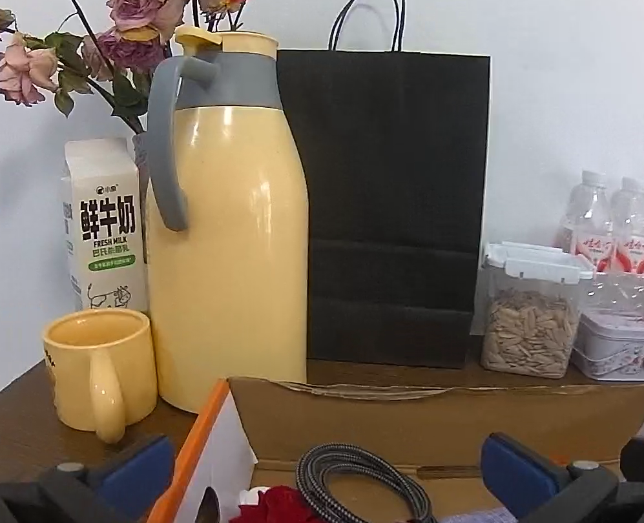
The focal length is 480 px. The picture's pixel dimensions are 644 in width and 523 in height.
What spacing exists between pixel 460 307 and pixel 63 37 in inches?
20.80

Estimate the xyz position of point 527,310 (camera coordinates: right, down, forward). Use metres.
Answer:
(0.212, 0.046, 0.464)

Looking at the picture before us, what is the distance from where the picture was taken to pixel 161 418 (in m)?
0.375

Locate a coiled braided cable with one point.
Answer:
(358, 481)

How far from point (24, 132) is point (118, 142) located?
0.957ft

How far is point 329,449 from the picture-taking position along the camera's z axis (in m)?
0.282

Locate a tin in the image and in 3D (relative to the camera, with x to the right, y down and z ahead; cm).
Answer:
(620, 346), at (33.1, 8.5, 45.4)

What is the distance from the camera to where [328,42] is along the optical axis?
556 millimetres

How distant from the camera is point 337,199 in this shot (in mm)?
493

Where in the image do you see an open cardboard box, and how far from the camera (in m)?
[442,398], 0.300 m

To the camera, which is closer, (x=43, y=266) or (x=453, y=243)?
(x=453, y=243)

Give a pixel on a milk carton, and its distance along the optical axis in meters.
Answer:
(106, 223), 0.453 meters

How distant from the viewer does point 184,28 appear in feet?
1.041

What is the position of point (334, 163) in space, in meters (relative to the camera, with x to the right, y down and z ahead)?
(0.012, -0.100, 0.488)

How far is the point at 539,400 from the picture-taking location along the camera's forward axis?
0.980ft

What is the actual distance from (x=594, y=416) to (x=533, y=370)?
17.5 cm

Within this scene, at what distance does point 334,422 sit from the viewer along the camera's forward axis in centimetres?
30.6

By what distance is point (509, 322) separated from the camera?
1.547ft

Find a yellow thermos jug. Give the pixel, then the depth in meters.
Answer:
(229, 249), 0.358 meters

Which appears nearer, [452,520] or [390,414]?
[452,520]

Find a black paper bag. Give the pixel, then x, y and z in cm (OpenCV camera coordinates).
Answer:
(391, 197), at (6.9, -6.5, 48.2)

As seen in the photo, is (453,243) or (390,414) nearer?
(390,414)

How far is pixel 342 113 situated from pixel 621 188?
37.2 centimetres
